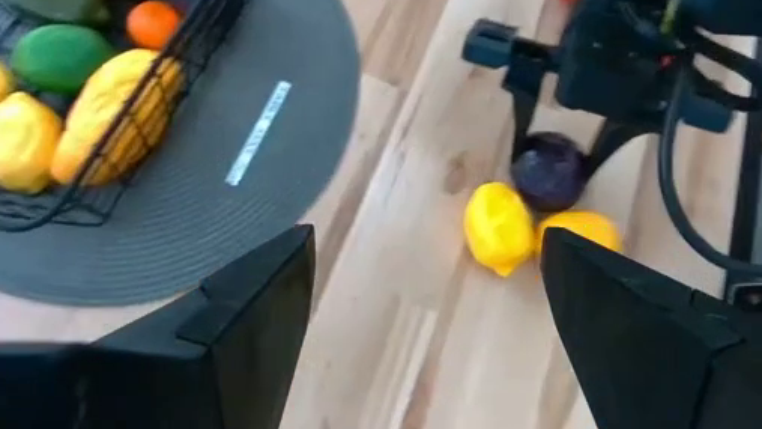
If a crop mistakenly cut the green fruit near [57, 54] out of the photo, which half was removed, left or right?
left
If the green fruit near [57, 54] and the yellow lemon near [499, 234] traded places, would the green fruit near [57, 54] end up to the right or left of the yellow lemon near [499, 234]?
right
